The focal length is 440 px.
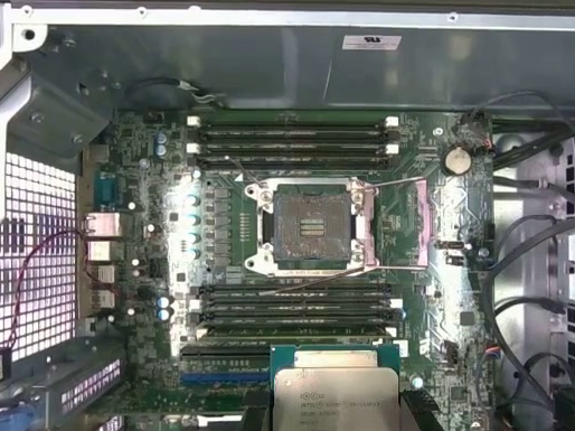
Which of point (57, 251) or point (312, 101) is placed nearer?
point (57, 251)

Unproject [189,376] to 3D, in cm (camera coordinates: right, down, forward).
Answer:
(-7.4, 12.3, 33.4)

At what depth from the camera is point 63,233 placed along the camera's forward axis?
0.294 metres

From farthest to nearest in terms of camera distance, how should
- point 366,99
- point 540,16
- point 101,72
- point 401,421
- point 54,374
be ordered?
point 366,99 > point 101,72 > point 54,374 > point 540,16 > point 401,421

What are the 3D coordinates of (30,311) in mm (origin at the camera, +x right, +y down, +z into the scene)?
(-146, 55, 255)

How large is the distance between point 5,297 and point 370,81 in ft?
0.813

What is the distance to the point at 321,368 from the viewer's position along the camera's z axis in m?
0.145

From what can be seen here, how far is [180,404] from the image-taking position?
0.924 feet

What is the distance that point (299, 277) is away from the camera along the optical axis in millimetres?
340

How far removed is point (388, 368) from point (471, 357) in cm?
22.7

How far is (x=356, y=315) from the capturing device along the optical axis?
33.5 centimetres

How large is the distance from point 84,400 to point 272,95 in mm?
236

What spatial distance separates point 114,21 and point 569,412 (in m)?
0.340

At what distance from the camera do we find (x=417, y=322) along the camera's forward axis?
13.25 inches

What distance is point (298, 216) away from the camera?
0.342m

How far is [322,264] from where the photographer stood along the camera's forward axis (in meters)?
0.340

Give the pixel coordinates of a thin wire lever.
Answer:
(347, 272)

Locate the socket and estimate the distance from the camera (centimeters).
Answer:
[311, 227], 34.1 centimeters

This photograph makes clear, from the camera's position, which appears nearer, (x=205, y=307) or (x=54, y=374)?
(x=54, y=374)

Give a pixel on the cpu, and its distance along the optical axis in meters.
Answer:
(336, 428), 0.141 meters
